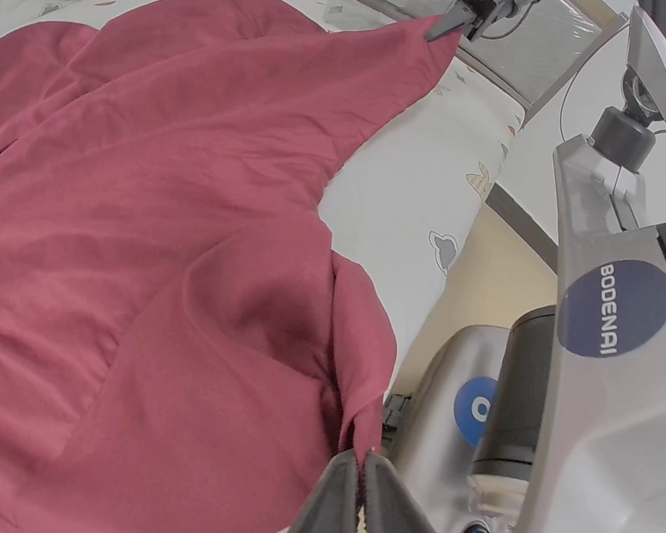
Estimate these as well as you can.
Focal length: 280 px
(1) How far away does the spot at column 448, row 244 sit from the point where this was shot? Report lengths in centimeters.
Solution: 24.7 cm
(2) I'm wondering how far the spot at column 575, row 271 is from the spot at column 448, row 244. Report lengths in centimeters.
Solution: 11.1 cm
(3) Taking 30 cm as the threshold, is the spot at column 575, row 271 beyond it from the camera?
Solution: no
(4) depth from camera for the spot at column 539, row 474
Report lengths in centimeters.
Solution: 9.1 cm
